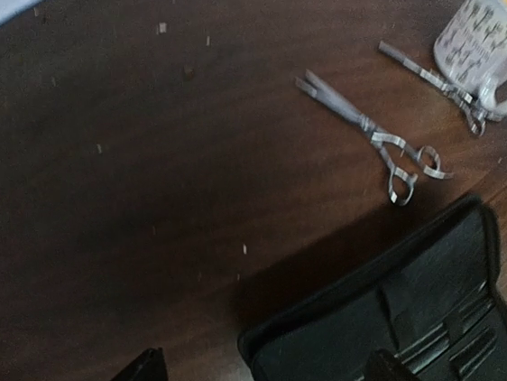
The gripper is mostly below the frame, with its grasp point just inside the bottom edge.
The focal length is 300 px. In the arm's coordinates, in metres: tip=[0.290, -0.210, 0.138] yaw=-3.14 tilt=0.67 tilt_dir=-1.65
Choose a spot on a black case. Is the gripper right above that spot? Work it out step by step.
Black case: pixel (424, 302)
Going straight down, the gripper lands at: (257, 330)
Offset right in the image ≈ 0.124 m
Offset up in the image ≈ 0.012 m
Image right, in the arm's axes = (cos(yaw), sin(yaw)) = (cos(-3.14), sin(-3.14)) = (-1.000, -0.002)
Image up, in the arm's axes = (-sin(yaw), cos(yaw)) = (0.002, -1.000)
Move = offset right × image right + offset up × image up = 0.124 × (-1.000, -0.002) + 0.012 × (0.002, -1.000) = (-0.124, -0.012) m
New position = tip + move = (0.290, -0.210) + (-0.124, -0.012) = (0.166, -0.222) m
Distance to move = √((-0.124)² + (-0.012)²) = 0.125 m
Lined up (within 0.02 m)? 0.125 ≥ 0.02, so no
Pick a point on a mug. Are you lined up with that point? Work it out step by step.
Mug: pixel (493, 37)
Going straight down, the gripper lands at: (257, 330)
Offset right in the image ≈ 0.205 m
Offset up in the image ≈ 0.227 m
Image right, in the arm's axes = (cos(yaw), sin(yaw)) = (cos(-3.14), sin(-3.14)) = (-1.000, -0.002)
Image up, in the arm's axes = (-sin(yaw), cos(yaw)) = (0.002, -1.000)
Move = offset right × image right + offset up × image up = 0.205 × (-1.000, -0.002) + 0.227 × (0.002, -1.000) = (-0.205, -0.227) m
New position = tip + move = (0.290, -0.210) + (-0.205, -0.227) = (0.085, -0.437) m
Distance to move = √((-0.205)² + (-0.227)²) = 0.306 m
Lined up (within 0.02 m)? 0.306 ≥ 0.02, so no
